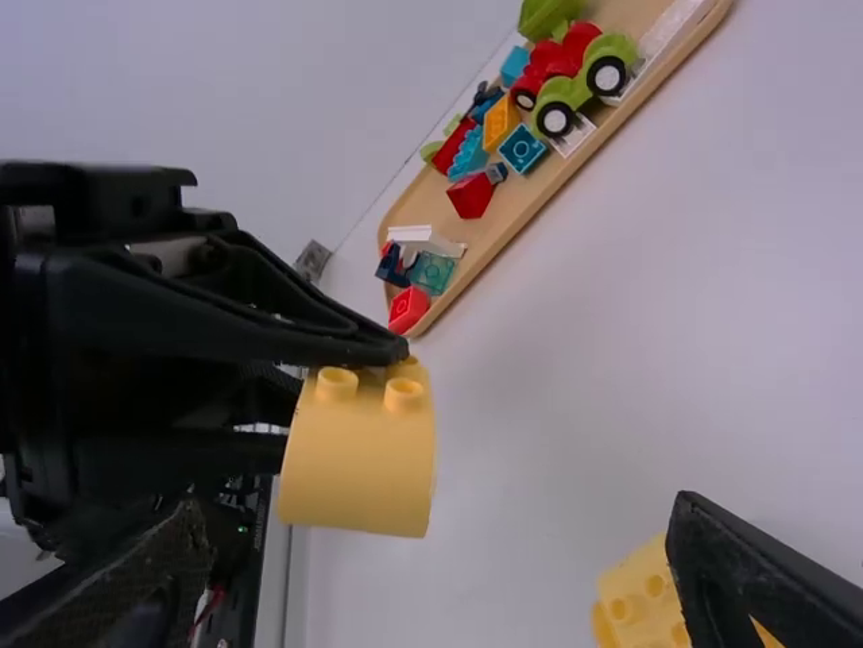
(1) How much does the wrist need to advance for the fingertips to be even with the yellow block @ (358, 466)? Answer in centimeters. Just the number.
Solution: 1.6
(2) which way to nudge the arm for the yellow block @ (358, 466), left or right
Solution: left
